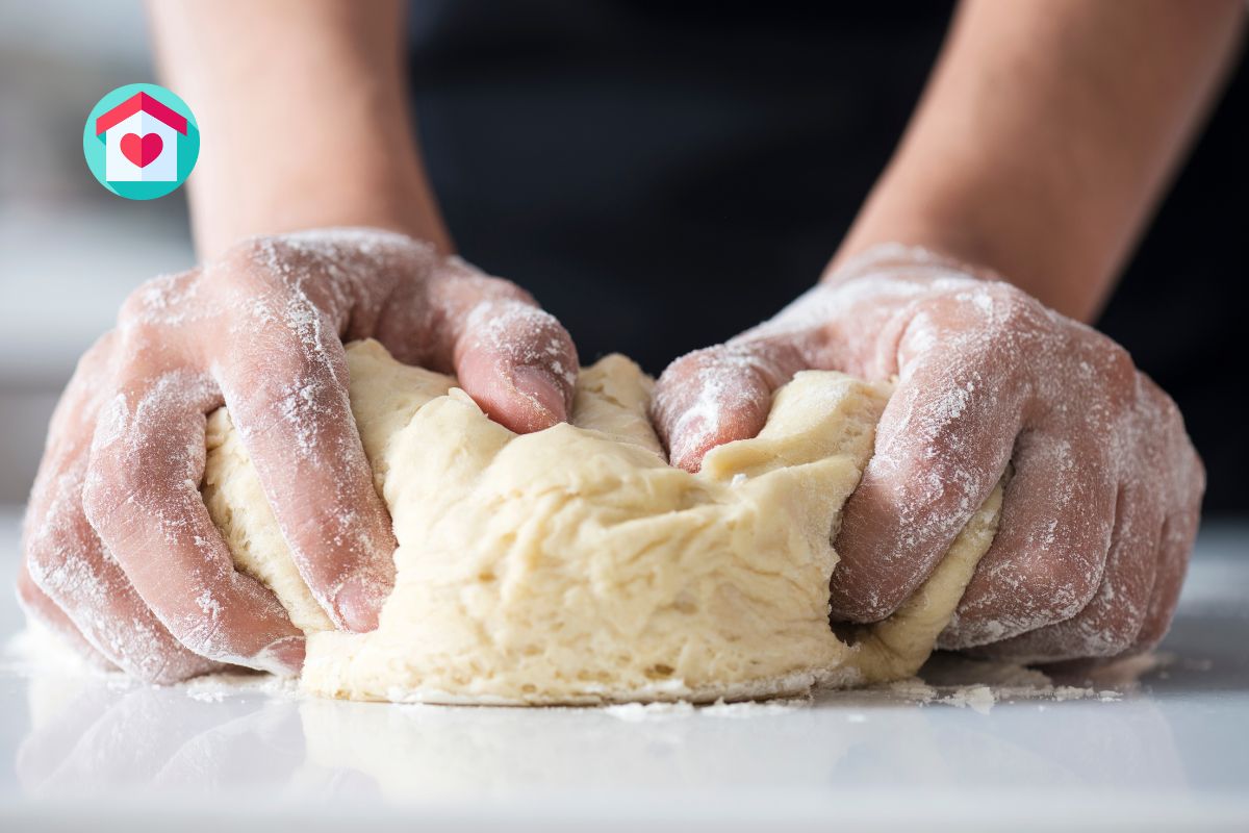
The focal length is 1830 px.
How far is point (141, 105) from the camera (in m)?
0.467
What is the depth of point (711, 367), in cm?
47.3
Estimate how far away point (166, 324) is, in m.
0.467
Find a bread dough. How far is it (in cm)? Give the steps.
Location: (595, 547)
Opposite edges: (221, 528), (976, 559)
Size in pixels = sqrt((976 - 221)^2 + (559 - 528)^2) = 756 px
Physical size ≈ 17.5 cm
Distance = focal length * physical size / size in pixels = 1830 * 17.5 / 756 = 42.4 cm
